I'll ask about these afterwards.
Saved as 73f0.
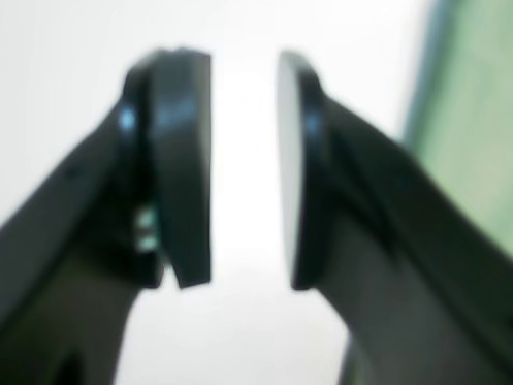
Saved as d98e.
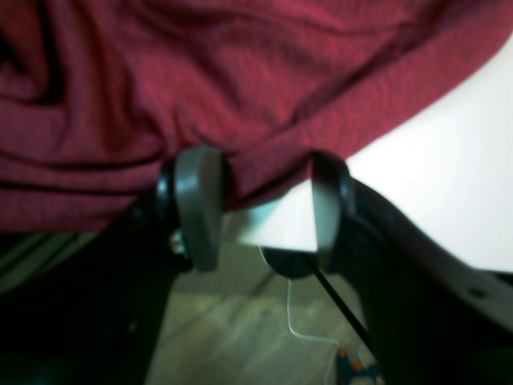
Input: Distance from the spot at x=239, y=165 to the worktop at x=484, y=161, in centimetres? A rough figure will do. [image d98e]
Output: I'd say 12 centimetres.
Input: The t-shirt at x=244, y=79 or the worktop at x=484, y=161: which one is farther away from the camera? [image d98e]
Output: the worktop
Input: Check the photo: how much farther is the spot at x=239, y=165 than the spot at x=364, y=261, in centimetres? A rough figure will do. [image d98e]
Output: Just about 3 centimetres.
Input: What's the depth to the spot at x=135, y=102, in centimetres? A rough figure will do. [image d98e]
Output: Estimated at 10 centimetres.
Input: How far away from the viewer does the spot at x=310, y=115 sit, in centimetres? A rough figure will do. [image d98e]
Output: 11 centimetres.
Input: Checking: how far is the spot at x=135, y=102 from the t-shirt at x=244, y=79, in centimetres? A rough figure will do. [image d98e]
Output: That's roughly 4 centimetres.
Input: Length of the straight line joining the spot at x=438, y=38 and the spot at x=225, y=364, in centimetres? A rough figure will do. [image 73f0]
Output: Somewhere around 19 centimetres.
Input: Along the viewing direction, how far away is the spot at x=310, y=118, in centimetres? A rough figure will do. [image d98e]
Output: Maybe 11 centimetres.
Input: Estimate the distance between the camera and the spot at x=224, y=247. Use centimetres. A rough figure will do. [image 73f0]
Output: Close to 24 centimetres.
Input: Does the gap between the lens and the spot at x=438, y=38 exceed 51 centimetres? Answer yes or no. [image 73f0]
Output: No
